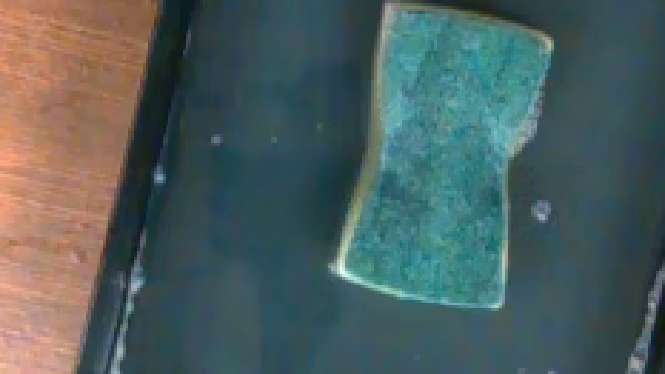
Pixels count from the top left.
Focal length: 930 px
Query: Which is the more compact object in reality, the sponge or the black tray near (x=272, y=175)?
Result: The sponge.
Query: To sit in the horizontal centre of the image, should the sponge move right or left?
Result: Left.
Query: Across the image, toward the black tray near (x=272, y=175), which way does the sponge need to go? Left or right?
Result: Left.
